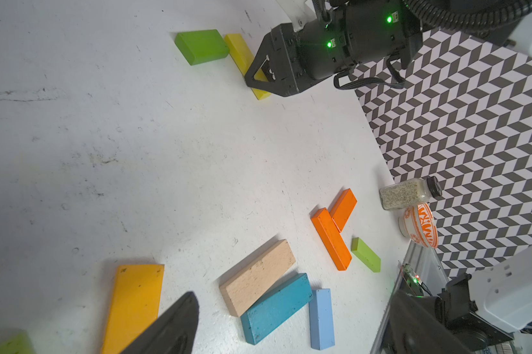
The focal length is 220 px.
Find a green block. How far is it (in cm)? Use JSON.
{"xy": [203, 47], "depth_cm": 26.0}
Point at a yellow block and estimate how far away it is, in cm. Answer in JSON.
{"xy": [134, 309], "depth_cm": 15.1}
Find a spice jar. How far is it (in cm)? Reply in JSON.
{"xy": [411, 192], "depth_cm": 45.7}
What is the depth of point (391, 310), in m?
0.087
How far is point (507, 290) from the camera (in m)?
0.266
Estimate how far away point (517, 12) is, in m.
0.147
